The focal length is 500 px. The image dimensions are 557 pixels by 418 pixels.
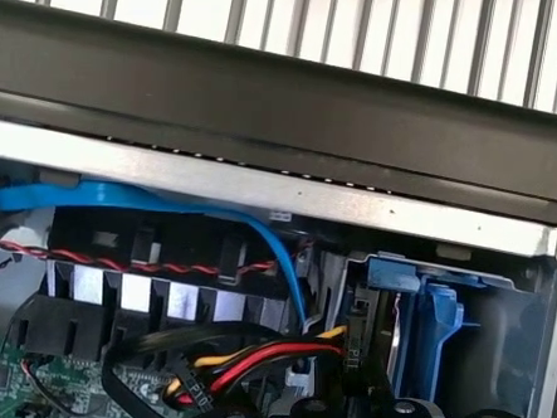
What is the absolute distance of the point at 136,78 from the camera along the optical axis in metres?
0.149

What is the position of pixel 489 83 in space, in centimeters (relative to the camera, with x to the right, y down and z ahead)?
(14.5, -8.6, 33.3)

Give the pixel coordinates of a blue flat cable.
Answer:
(162, 204)

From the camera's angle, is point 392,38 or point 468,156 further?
point 392,38

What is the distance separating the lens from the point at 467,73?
13.15 inches

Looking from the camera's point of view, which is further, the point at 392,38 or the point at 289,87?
the point at 392,38

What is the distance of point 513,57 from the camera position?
1.098 feet

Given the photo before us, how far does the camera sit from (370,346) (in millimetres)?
169

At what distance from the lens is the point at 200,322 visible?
0.727ft

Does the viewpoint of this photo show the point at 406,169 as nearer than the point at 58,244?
Yes

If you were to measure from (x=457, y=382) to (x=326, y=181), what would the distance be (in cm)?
12.0

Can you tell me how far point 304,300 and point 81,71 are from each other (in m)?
0.124

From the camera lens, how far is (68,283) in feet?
0.728

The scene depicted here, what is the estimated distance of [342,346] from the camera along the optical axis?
6.64 inches

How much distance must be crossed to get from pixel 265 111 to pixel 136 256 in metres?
0.093

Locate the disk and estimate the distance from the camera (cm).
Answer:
(425,321), 19.4 cm

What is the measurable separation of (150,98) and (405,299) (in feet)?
0.412

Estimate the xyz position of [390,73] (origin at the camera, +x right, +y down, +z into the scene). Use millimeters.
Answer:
(76, -91, 333)

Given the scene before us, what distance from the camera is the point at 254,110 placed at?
148 millimetres
